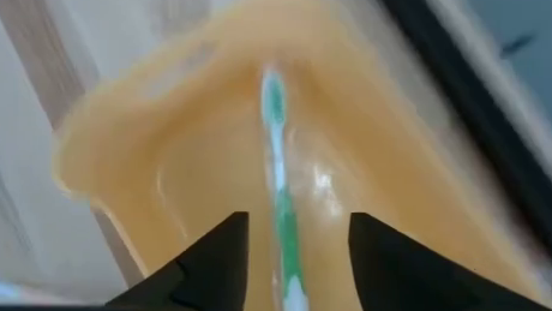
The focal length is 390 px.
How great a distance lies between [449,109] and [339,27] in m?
0.112

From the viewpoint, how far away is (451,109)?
243 millimetres

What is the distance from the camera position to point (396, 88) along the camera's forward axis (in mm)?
247

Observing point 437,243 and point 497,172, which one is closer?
point 437,243

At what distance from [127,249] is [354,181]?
5.69 inches

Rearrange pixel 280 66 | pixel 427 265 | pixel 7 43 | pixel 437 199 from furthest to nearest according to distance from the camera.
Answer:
pixel 7 43 → pixel 280 66 → pixel 437 199 → pixel 427 265

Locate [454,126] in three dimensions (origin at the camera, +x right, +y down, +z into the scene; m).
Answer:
(0.109, -0.018, 0.241)

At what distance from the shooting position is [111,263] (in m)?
0.235

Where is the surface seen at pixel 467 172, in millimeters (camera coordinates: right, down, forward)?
(114, 10, 235)

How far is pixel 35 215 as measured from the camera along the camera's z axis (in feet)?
0.791

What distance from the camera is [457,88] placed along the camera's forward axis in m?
0.237

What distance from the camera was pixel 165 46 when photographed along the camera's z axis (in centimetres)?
25.7

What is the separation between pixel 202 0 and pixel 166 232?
6.10 inches

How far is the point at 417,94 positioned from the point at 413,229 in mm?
84

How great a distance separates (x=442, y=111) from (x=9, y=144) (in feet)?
0.915

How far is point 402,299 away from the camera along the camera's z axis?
2.91 inches

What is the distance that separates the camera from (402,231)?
0.228 meters

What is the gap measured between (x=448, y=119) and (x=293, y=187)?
0.104 meters

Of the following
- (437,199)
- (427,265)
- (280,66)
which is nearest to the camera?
(427,265)

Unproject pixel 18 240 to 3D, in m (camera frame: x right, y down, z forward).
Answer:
(-0.163, 0.054, 0.239)

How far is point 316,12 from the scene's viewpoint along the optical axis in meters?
0.177

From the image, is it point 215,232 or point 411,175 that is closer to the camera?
point 215,232

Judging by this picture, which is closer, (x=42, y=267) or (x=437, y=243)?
(x=437, y=243)
